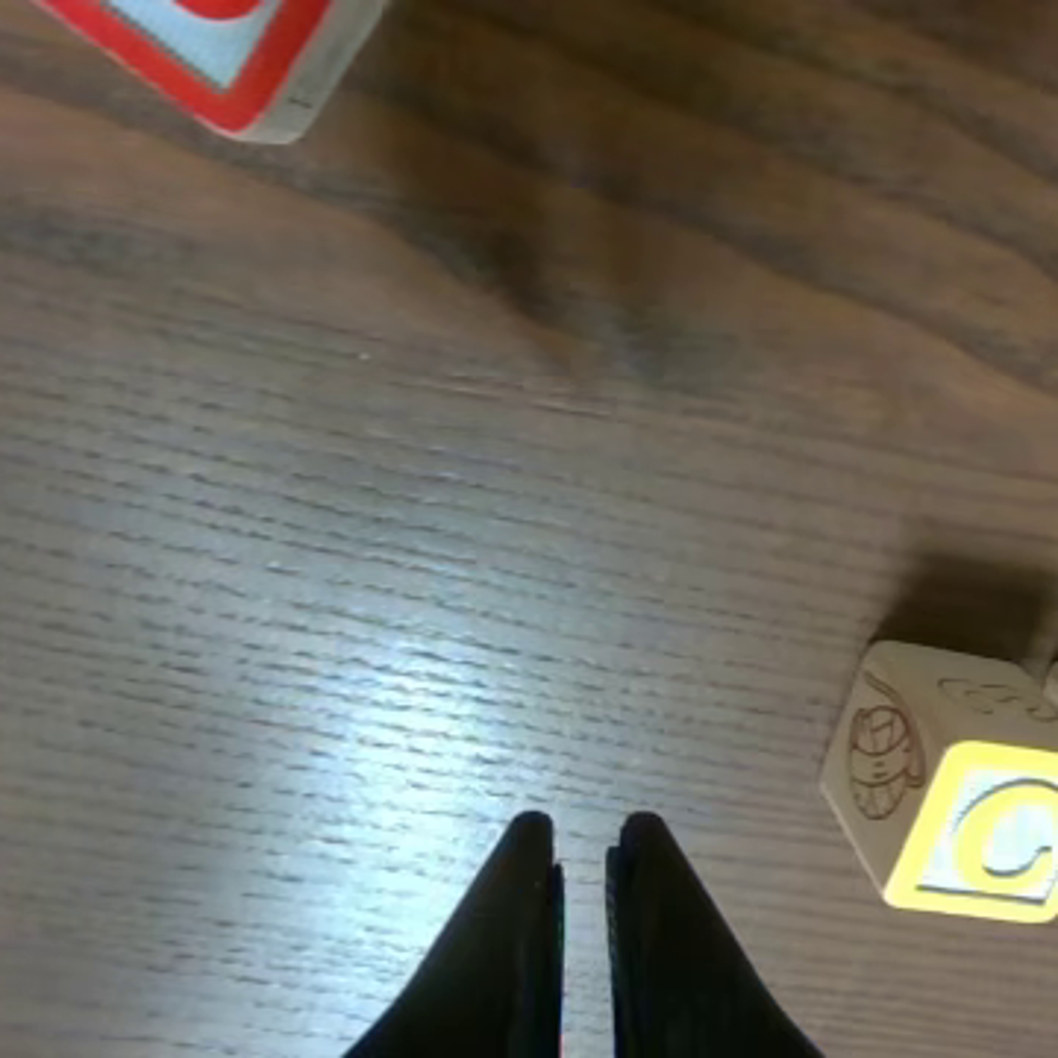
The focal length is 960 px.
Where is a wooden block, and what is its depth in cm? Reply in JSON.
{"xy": [965, 780], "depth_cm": 13.5}
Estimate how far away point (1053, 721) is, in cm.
14.5
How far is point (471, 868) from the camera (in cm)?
16.9
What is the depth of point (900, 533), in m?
0.154
